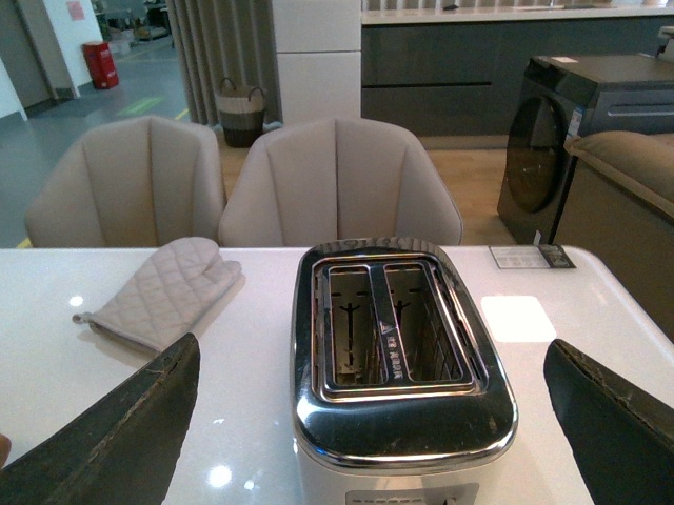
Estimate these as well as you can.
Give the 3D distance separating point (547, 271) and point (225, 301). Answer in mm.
539
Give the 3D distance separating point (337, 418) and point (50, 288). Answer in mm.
643
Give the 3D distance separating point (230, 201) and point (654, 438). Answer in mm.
846
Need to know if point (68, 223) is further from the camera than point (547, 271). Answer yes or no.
yes
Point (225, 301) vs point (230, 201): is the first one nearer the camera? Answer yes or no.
yes
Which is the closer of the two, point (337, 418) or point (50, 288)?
point (337, 418)
